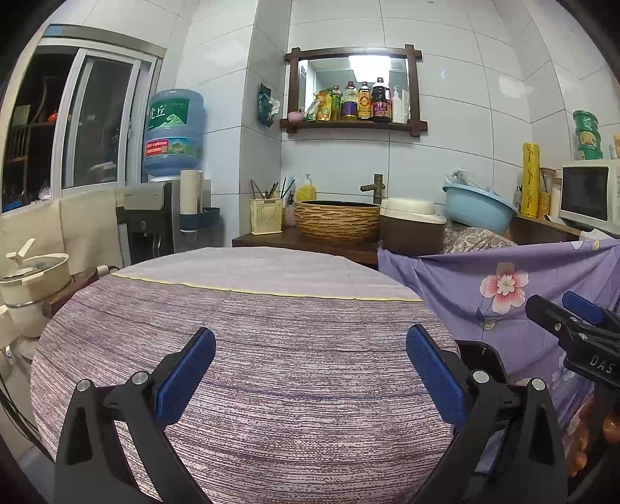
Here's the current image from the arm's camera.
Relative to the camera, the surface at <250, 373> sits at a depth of 25.2cm.
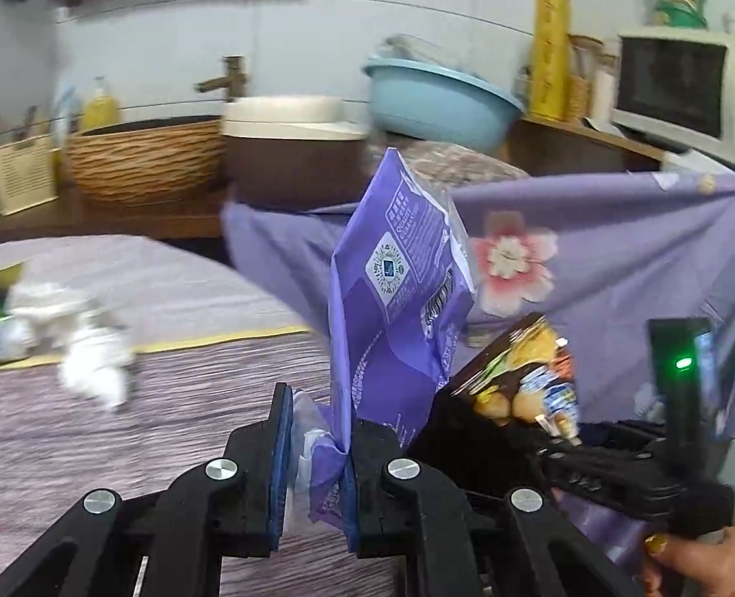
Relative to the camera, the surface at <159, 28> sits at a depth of 75.4cm.
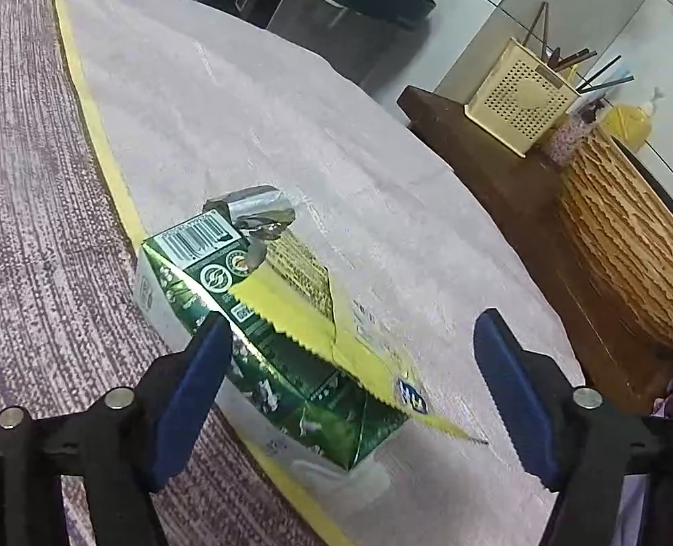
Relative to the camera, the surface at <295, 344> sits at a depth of 14.9cm.
